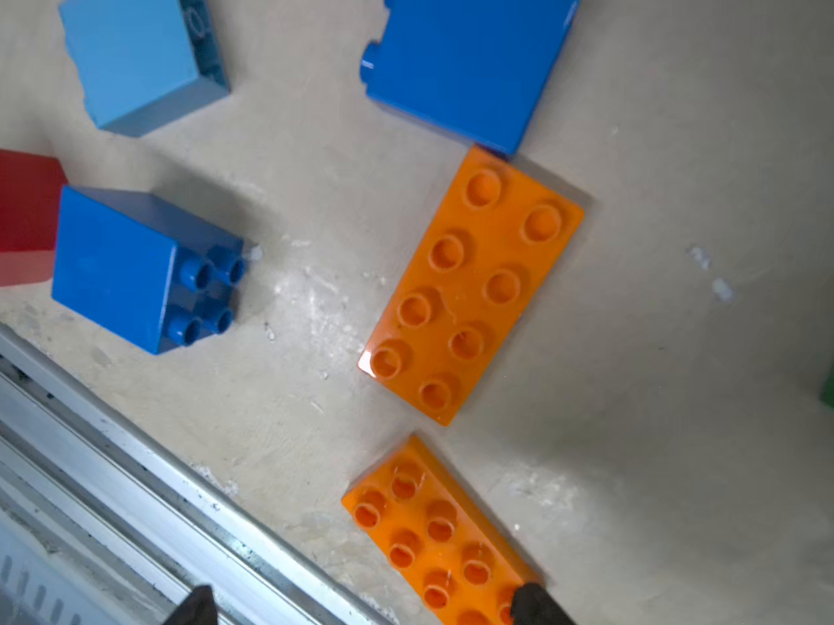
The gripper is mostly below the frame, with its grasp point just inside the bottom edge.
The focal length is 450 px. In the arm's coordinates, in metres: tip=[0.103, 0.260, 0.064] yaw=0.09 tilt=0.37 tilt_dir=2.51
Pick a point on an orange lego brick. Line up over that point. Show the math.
Orange lego brick: at (410, 504)
Going straight down, the gripper lands at: (409, 506)
Error right in the image ≈ 0.000 m
Error up in the image ≈ 0.001 m
Image right, in the arm's axes = (cos(yaw), sin(yaw)) = (cos(0.09), sin(0.09)) = (0.996, 0.090)
Image up, in the arm's axes = (-sin(yaw), cos(yaw)) = (-0.090, 0.996)
Move = error right × image right + error up × image up = 0.000 × (0.996, 0.090) + 0.001 × (-0.090, 0.996) = (0.000, 0.001) m
New position = tip + move = (0.103, 0.260) + (0.000, 0.001) = (0.103, 0.261) m
Distance to move = √(0.000² + 0.001²) = 0.001 m
Lined up already (within 0.02 m)? 0.001 < 0.02, so yes
